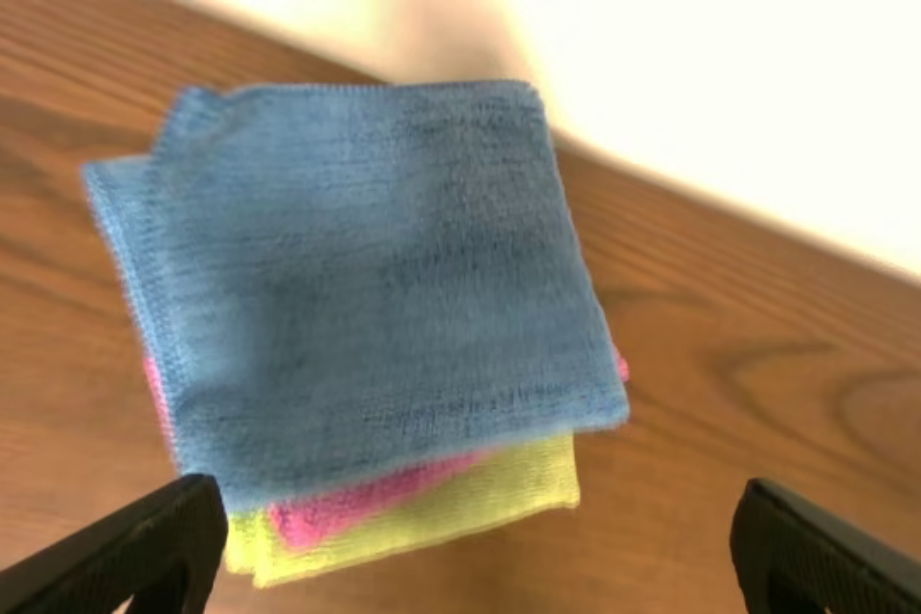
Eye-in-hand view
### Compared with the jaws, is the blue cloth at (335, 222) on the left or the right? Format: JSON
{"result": "left"}

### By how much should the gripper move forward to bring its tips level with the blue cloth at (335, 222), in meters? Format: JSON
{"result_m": 0.114}

